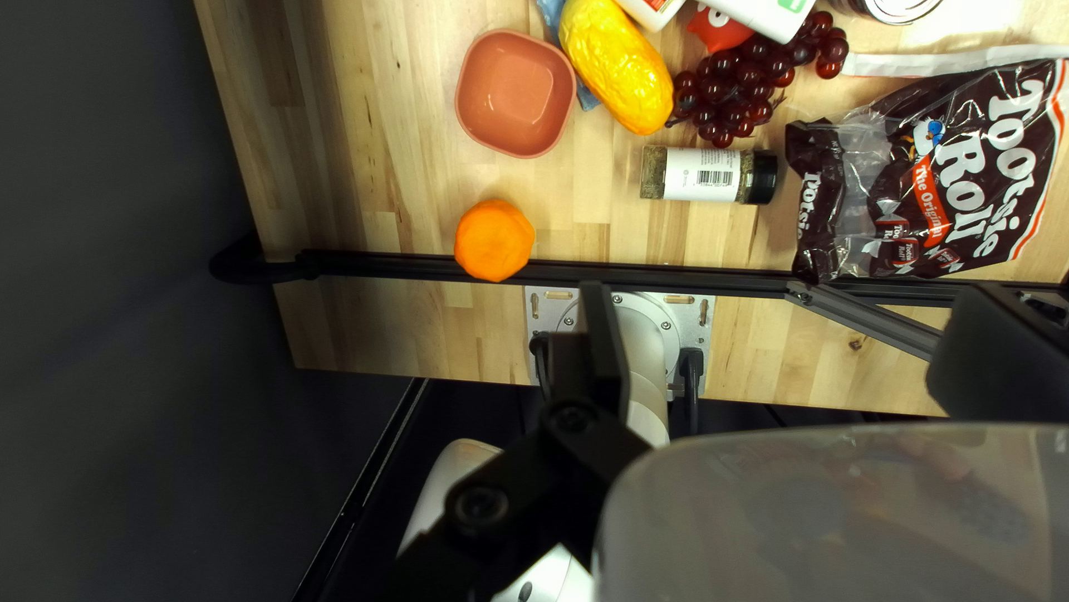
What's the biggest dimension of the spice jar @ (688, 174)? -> My estimate is 0.11 m.
